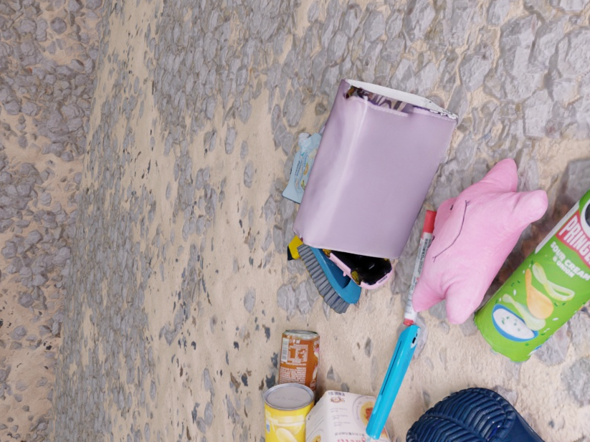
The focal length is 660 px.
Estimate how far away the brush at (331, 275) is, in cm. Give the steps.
Opposite edges: (298, 246), (356, 303)
True size parallel to the image plane: about 11.5 cm
Apparent size = sqrt((356 - 298)^2 + (303 - 246)^2) = 81 px
Distance = focal length * true size / apparent size = 660 * 11.5 / 81 = 93.7 cm
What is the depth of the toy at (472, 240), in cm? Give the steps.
Opposite edges: (516, 164), (413, 308)
True size parallel to the image plane: about 18.8 cm
Apparent size = sqrt((516 - 413)^2 + (308 - 164)^2) = 177 px
Distance = focal length * true size / apparent size = 660 * 18.8 / 177 = 70.1 cm
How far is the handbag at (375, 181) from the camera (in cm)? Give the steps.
Opposite edges: (399, 90), (346, 252)
True size parallel to the image plane: about 20.8 cm
Apparent size = sqrt((399 - 346)^2 + (252 - 90)^2) = 170 px
Distance = focal length * true size / apparent size = 660 * 20.8 / 170 = 80.8 cm
